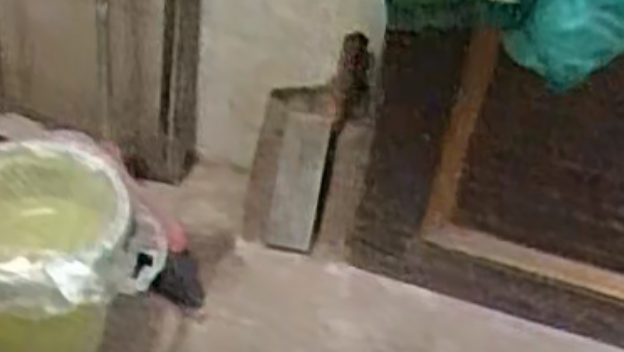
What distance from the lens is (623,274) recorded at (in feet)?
5.327

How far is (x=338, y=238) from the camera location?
5.652 ft

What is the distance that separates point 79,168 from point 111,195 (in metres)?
0.056

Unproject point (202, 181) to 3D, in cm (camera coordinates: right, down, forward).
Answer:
(-17.6, 1.0, 175.8)

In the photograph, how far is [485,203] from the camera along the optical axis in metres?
1.595

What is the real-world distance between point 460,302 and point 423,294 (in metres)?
0.059

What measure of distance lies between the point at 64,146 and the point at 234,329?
1.243 ft

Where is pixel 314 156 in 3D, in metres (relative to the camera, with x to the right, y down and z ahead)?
(0.003, -0.029, 1.657)

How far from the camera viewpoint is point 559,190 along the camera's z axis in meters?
1.542

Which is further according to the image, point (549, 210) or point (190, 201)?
point (190, 201)

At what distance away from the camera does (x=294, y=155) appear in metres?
1.671

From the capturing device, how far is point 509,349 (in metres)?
1.679

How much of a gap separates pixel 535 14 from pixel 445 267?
537 mm

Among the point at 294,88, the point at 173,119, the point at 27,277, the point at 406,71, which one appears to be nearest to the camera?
the point at 27,277

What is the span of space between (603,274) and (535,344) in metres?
0.149

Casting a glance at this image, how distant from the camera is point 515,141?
1.494 metres

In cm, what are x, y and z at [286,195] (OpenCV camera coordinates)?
(-4.0, 2.9, 167.0)

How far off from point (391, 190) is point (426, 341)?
0.237 meters

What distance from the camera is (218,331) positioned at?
1.623 m

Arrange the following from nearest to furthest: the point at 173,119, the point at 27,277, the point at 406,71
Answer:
the point at 27,277 < the point at 406,71 < the point at 173,119

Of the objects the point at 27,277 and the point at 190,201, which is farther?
the point at 190,201

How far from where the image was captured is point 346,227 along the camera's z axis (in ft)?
5.606
